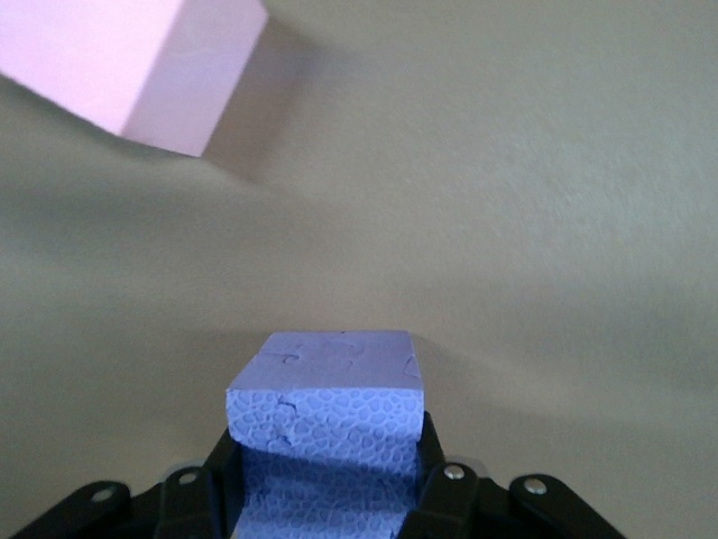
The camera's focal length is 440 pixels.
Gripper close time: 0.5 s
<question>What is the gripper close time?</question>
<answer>0.5 s</answer>
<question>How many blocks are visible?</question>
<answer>There are two blocks in view.</answer>
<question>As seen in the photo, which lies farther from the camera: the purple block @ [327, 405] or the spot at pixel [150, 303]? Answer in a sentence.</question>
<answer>Checking the purple block @ [327, 405] against the spot at pixel [150, 303], the farther from the camera turns out to be the spot at pixel [150, 303].</answer>
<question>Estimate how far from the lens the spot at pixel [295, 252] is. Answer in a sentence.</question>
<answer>From the look of it, the spot at pixel [295, 252] is 0.180 metres from the camera.</answer>
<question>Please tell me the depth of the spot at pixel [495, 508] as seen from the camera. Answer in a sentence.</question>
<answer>Measured from the camera, the spot at pixel [495, 508] is 0.106 metres away.</answer>
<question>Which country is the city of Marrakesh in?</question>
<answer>Marrakesh is in Morocco.</answer>
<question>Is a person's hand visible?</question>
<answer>No, none in view</answer>
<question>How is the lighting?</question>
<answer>Uneven, with soft shadows</answer>
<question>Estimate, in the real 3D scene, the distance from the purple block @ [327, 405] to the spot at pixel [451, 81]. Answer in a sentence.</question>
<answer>A straight line from the purple block @ [327, 405] to the spot at pixel [451, 81] would be 0.128 metres long.</answer>
